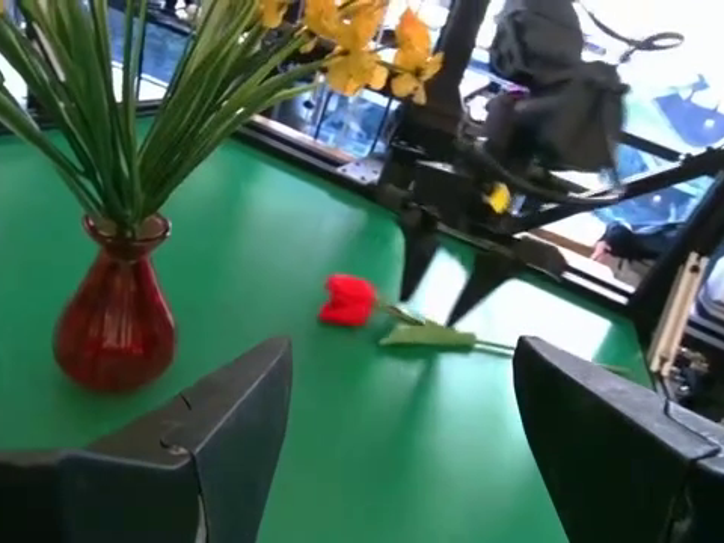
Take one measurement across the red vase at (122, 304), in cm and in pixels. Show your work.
Physical size ≈ 5.5 cm
Edge pixels: (64, 309), (166, 302)
Apparent size = √((166 − 64)² + (309 − 302)²) = 102 px
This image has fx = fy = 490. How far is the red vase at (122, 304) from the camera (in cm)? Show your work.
Depth = focal length × physical size ÷ apparent size = 490 × 5.5 ÷ 102 = 26.4 cm
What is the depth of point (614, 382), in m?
0.08
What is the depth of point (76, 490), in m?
0.04
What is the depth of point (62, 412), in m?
0.27
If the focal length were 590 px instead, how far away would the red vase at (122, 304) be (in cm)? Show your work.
Depth = focal length × physical size ÷ apparent size = 590 × 5.5 ÷ 102 = 31.8 cm
